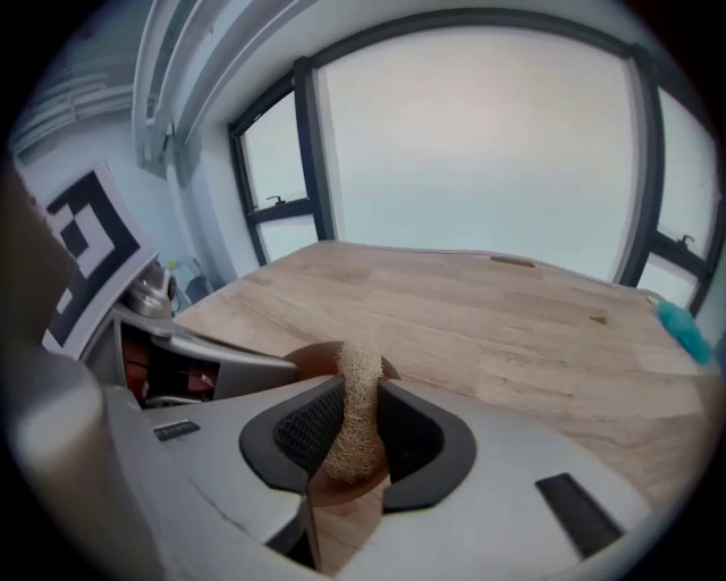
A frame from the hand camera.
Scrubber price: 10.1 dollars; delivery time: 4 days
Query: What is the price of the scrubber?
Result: The scrubber costs 10.1 dollars.
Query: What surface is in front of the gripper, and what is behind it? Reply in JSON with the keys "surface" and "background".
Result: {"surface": "light wooden tabletop", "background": "large dark-framed windows"}
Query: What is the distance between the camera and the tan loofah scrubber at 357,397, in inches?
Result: 3.8 inches.
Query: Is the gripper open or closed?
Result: Partly closed, around an object
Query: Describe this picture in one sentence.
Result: A fisheye view from a robot gripper shows its black-padded jaws around a tan, fibrous object above a wooden tabletop, with large frosted windows behind.
